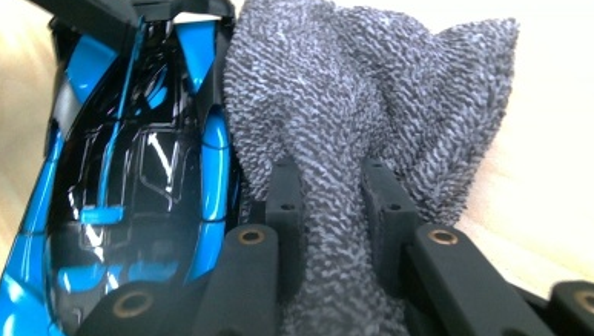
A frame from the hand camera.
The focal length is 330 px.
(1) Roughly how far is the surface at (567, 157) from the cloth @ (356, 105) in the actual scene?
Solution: 96mm.
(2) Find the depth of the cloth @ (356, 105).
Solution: 91mm.
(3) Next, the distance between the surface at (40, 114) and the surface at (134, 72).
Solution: 66mm.
